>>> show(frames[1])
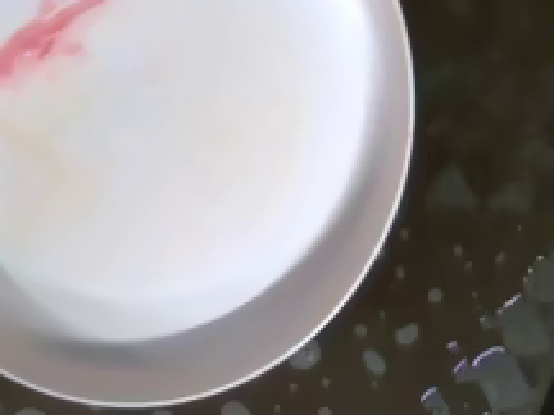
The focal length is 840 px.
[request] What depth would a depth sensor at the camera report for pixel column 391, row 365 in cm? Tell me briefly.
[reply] 27.1 cm.
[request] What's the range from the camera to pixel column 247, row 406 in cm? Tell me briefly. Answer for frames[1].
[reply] 28.0 cm.
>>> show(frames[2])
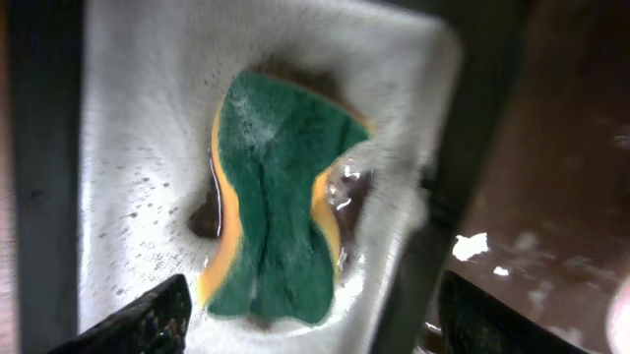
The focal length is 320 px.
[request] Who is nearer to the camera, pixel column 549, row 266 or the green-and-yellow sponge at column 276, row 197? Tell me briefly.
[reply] Going with the green-and-yellow sponge at column 276, row 197.
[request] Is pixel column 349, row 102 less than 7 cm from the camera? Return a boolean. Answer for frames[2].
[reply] false
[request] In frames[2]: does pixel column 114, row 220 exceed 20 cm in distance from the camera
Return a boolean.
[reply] false
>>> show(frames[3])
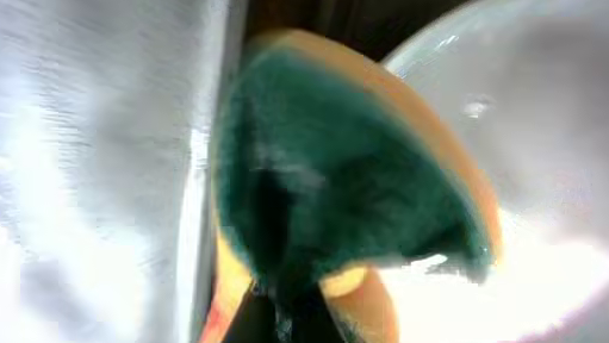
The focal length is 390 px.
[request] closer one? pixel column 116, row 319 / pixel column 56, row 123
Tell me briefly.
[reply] Pixel column 56, row 123, I think.
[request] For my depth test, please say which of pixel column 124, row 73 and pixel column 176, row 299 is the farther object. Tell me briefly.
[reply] I think pixel column 176, row 299.
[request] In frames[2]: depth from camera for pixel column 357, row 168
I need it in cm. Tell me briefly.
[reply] 17.2 cm or so.
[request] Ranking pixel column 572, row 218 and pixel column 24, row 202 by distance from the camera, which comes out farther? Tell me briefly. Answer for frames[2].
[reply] Pixel column 572, row 218 lies farther out.
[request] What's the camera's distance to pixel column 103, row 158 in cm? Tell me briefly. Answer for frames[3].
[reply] About 13.8 cm from the camera.
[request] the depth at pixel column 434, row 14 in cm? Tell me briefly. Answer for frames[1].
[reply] 26.1 cm.
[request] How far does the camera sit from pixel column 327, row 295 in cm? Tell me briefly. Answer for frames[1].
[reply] Around 26.9 cm.
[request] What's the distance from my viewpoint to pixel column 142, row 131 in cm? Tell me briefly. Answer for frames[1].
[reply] Depth: 27.7 cm.
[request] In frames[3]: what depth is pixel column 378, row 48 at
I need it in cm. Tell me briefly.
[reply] Its depth is about 13.4 cm.
